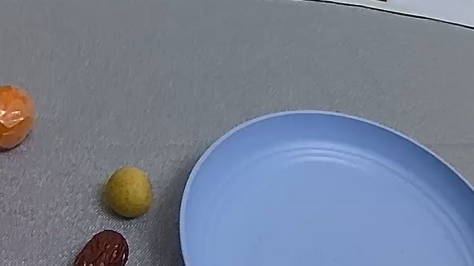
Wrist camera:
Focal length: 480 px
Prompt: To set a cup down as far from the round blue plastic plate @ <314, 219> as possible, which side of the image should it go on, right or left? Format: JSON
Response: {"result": "left"}

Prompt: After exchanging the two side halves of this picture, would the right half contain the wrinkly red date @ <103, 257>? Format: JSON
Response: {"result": "yes"}

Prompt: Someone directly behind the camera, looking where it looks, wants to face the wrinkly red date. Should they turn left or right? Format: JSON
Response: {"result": "left"}

